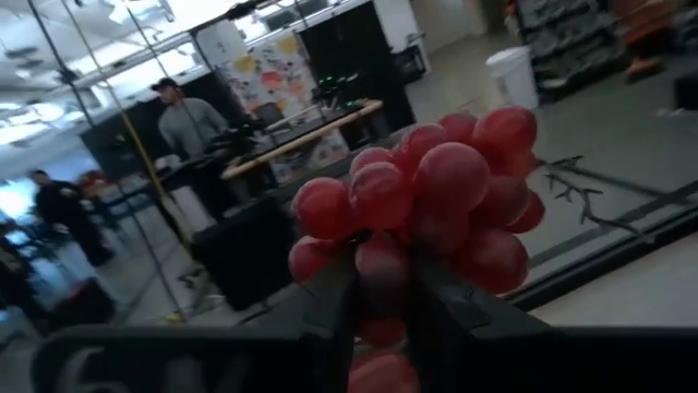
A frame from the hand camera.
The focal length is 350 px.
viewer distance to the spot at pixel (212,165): 287.1 cm
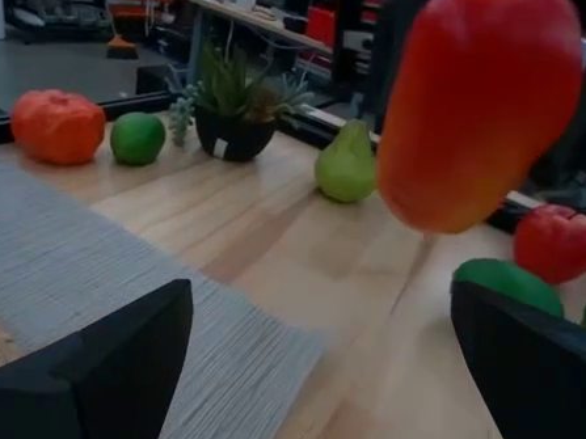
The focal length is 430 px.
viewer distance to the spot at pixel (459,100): 13.3 cm
